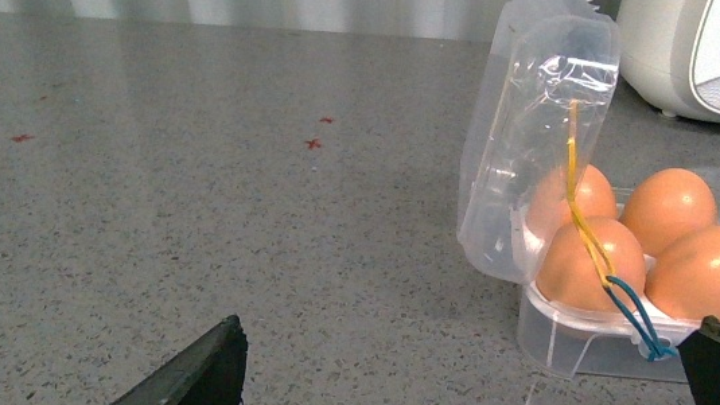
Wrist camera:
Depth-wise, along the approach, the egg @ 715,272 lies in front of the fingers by 3 inches.
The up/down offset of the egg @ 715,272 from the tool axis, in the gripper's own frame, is 2 inches down.
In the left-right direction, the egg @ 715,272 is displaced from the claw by 4 inches to the right.
